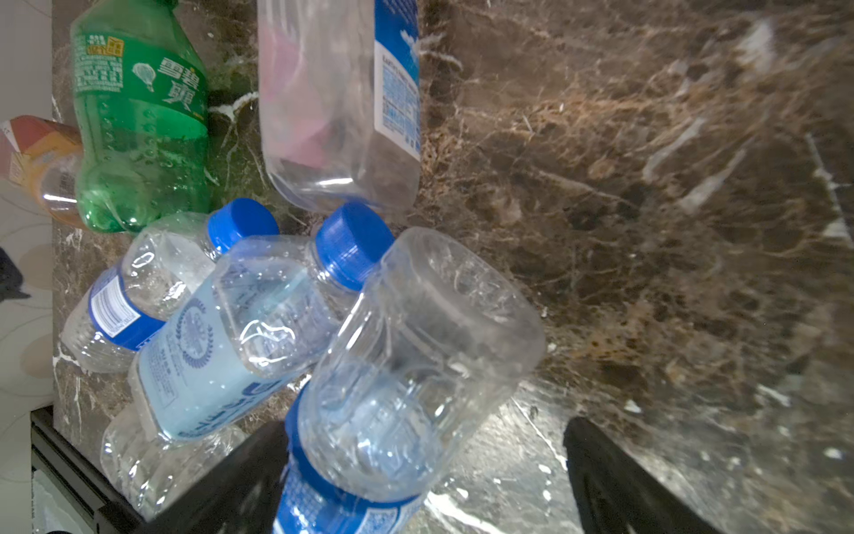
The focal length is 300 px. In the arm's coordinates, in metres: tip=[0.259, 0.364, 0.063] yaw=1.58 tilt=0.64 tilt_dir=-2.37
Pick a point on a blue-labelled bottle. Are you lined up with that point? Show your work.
Blue-labelled bottle: pixel (256, 325)
Going straight down, the gripper lands at: (471, 377)
Offset right in the picture ≈ -0.069 m
Offset up in the picture ≈ 0.028 m
Picture right, in the arm's axes = (cos(yaw), sin(yaw)) = (cos(1.58), sin(1.58)) = (-0.009, 1.000)
Picture up, in the arm's axes = (-sin(yaw), cos(yaw)) = (-1.000, -0.009)
Move = offset right × picture right + offset up × picture up = -0.069 × (-0.009, 1.000) + 0.028 × (-1.000, -0.009) = (-0.027, -0.069) m
Target = tip + move = (0.259, 0.364) + (-0.027, -0.069) = (0.232, 0.295) m
Distance to move = √((-0.027)² + (-0.069)²) = 0.074 m
Lined up (within 0.02 m)? 0.074 ≥ 0.02, so no
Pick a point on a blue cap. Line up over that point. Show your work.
Blue cap: pixel (354, 238)
Going straight down, the gripper lands at: (471, 377)
Offset right in the picture ≈ -0.030 m
Offset up in the picture ≈ 0.059 m
Picture right, in the arm's axes = (cos(yaw), sin(yaw)) = (cos(1.58), sin(1.58)) = (-0.009, 1.000)
Picture up, in the arm's axes = (-sin(yaw), cos(yaw)) = (-1.000, -0.009)
Move = offset right × picture right + offset up × picture up = -0.030 × (-0.009, 1.000) + 0.059 × (-1.000, -0.009) = (-0.059, -0.031) m
Target = tip + move = (0.259, 0.364) + (-0.059, -0.031) = (0.200, 0.333) m
Distance to move = √((-0.059)² + (-0.031)²) = 0.067 m
Lined up before moving (within 0.02 m)? 0.067 ≥ 0.02, so no
